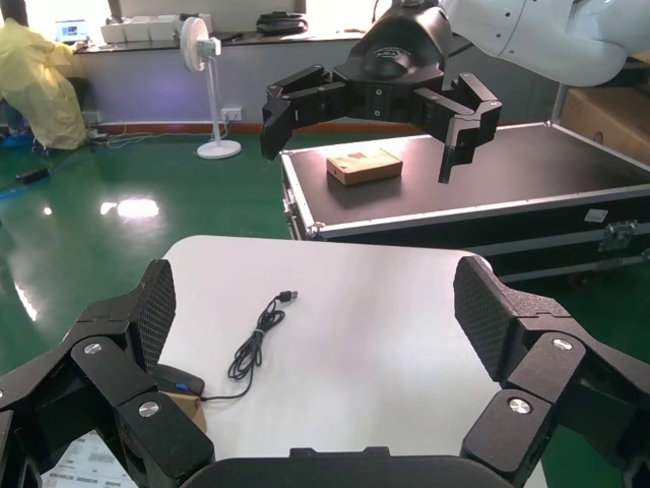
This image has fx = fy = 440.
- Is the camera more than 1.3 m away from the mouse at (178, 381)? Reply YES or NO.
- NO
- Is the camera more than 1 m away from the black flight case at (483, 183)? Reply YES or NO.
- YES
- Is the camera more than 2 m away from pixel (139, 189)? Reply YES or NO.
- YES
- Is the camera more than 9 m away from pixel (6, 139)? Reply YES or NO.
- NO
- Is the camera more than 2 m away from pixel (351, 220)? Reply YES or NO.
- NO
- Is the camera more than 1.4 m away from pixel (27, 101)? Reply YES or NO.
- YES
